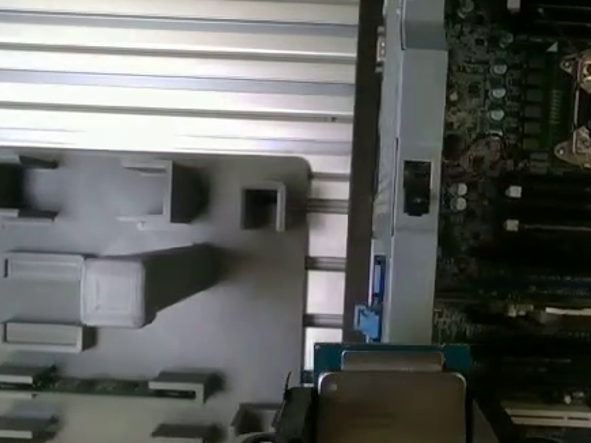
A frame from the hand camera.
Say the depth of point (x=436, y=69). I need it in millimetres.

191 millimetres.

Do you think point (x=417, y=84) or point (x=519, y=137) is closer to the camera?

Point (x=417, y=84).

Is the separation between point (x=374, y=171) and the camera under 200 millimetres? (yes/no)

No.

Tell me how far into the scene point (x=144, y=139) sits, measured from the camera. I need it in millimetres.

380 millimetres.

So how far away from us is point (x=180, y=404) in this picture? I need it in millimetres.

350 millimetres.

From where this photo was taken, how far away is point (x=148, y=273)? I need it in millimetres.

235 millimetres.

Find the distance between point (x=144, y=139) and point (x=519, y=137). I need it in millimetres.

250 millimetres.

